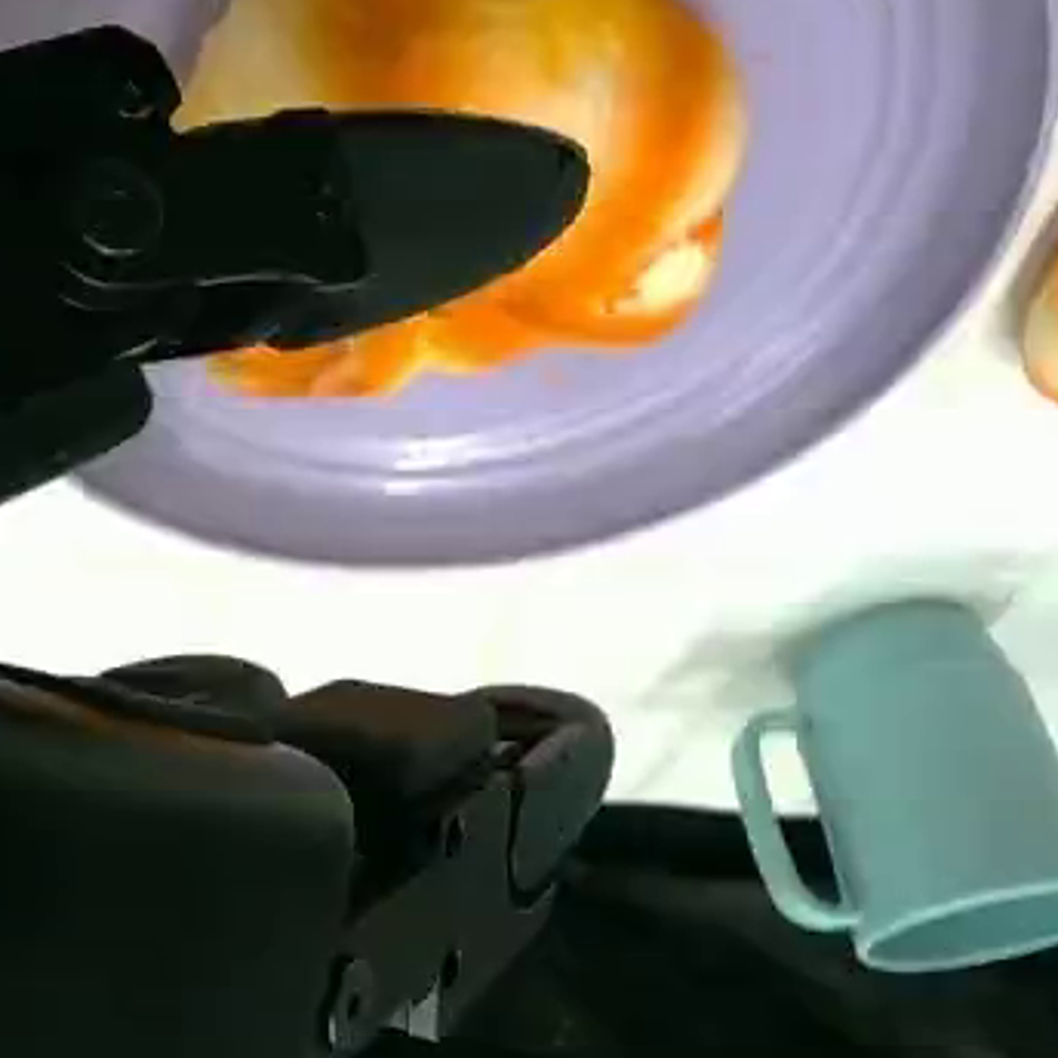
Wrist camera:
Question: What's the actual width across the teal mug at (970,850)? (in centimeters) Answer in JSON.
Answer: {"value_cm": 9.7}

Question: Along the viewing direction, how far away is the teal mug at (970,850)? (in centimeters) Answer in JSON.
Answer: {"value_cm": 34.0}

